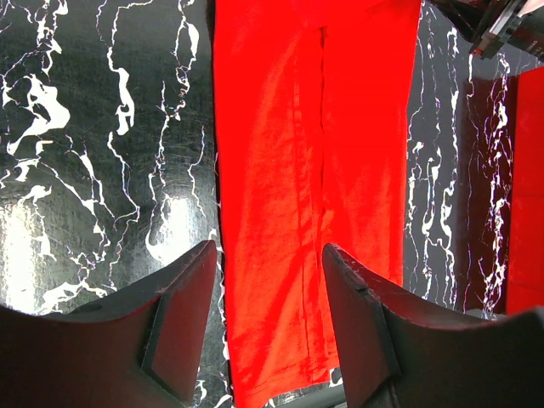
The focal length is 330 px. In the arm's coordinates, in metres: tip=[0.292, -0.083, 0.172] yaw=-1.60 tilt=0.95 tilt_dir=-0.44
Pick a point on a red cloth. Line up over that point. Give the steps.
Red cloth: pixel (312, 74)
Where the gripper would land: (181, 224)
Offset right in the image: about 0.129 m
Offset up in the image: about 0.151 m
Image right, in the arm's axes = (cos(yaw), sin(yaw)) = (cos(-1.60), sin(-1.60)) = (-0.029, -1.000)
Image up, in the arm's axes = (-sin(yaw), cos(yaw)) = (1.000, -0.029)
Move = offset right * image right + offset up * image up = 0.129 * (-0.029, -1.000) + 0.151 * (1.000, -0.029) = (0.147, -0.133) m
Target = tip + move = (0.292, -0.083) + (0.147, -0.133) = (0.439, -0.216) m
Length of the move = sqrt(0.147^2 + (-0.133)^2) = 0.198 m
Already lined up (within 0.02 m)? 0.198 >= 0.02, so no
